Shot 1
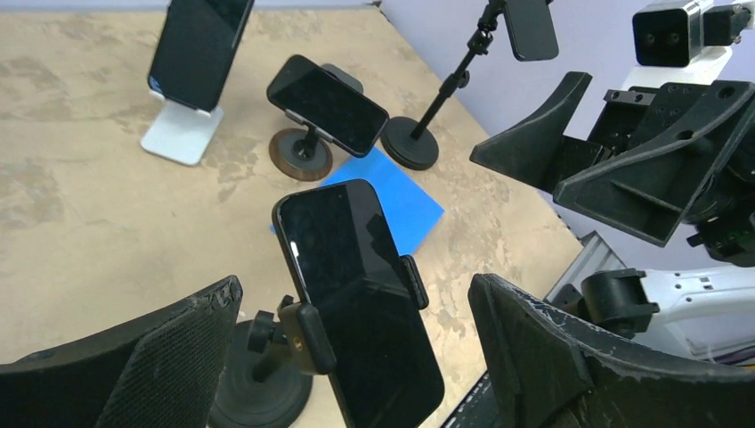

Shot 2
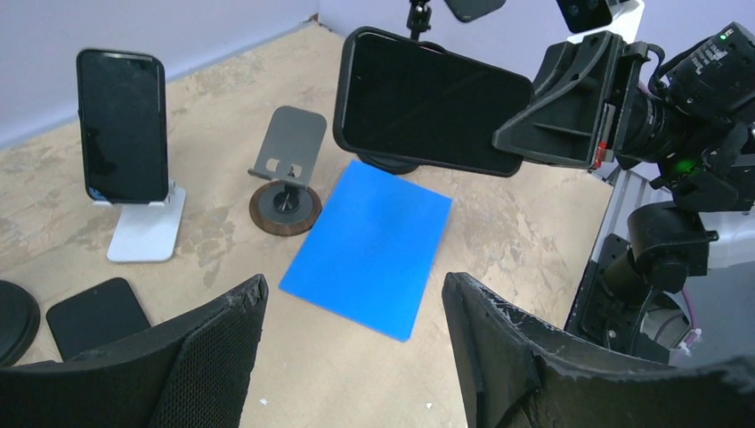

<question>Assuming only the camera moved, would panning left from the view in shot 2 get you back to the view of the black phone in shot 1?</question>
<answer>Yes</answer>
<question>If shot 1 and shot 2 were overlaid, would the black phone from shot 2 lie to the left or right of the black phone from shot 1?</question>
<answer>Left</answer>
